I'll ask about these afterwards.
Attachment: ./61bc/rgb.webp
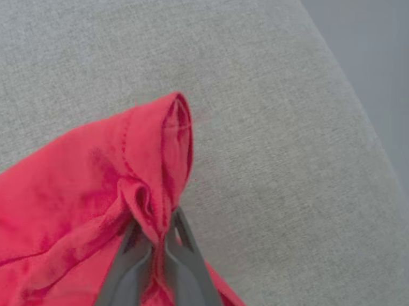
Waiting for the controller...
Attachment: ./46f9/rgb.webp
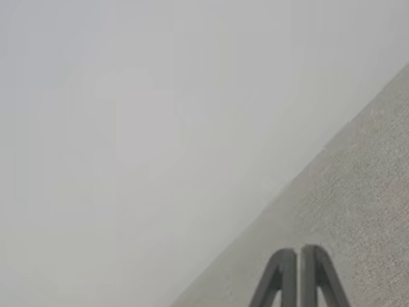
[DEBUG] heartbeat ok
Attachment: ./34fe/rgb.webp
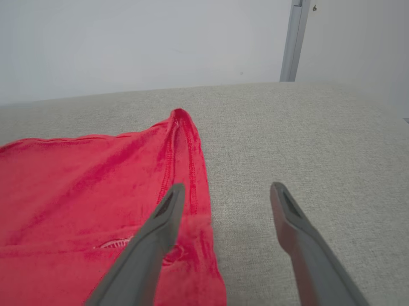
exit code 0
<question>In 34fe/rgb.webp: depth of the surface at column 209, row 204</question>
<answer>~18.3 cm.</answer>
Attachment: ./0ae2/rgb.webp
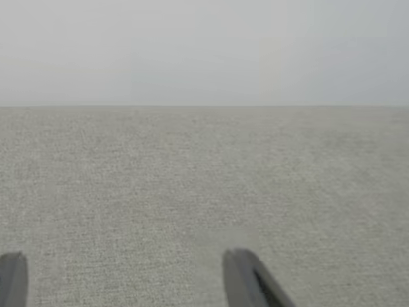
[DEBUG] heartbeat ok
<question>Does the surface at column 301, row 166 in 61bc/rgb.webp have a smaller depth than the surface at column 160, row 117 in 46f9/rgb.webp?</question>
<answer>Yes.</answer>
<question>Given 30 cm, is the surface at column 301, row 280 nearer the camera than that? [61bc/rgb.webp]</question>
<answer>Yes.</answer>
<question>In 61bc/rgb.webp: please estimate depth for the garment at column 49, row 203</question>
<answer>~13.1 cm.</answer>
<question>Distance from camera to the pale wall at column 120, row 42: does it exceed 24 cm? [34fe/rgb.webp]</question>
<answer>Yes.</answer>
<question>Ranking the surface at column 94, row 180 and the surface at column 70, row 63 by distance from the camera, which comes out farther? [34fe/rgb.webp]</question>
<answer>The surface at column 70, row 63.</answer>
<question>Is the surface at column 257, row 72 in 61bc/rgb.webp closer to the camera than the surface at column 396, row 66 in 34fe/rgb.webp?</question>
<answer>Yes.</answer>
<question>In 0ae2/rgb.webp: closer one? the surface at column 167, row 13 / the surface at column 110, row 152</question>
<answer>The surface at column 110, row 152.</answer>
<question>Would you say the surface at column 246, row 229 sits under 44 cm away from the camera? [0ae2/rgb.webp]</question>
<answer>Yes.</answer>
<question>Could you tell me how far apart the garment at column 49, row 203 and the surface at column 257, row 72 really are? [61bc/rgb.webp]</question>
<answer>~16.2 cm.</answer>
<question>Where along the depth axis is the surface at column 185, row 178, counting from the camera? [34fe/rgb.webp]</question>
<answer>~20.4 cm.</answer>
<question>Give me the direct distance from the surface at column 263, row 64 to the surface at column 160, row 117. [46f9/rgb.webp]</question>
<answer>~13.9 cm.</answer>
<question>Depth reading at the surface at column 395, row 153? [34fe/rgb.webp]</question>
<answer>~21.8 cm.</answer>
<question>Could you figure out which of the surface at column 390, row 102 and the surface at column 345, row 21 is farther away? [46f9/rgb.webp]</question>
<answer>The surface at column 345, row 21.</answer>
